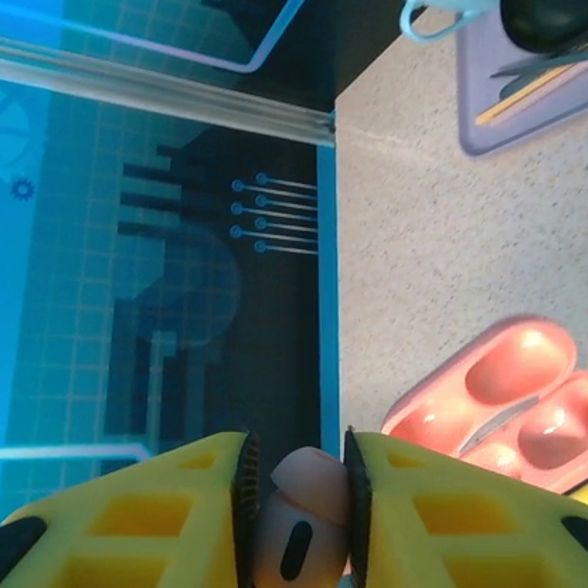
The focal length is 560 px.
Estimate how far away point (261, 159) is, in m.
0.884
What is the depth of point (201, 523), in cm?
6.1
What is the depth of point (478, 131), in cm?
54.8
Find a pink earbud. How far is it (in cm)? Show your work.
Position in the image: (299, 534)
Edge pixels: (258, 517), (347, 519)
Size in the image = √((347 − 258)² + (519 − 517)²) = 89 px
True size ≈ 1.3 cm
Distance = focal length × true size / size in the image = 560 × 1.3 / 89 = 8.2 cm
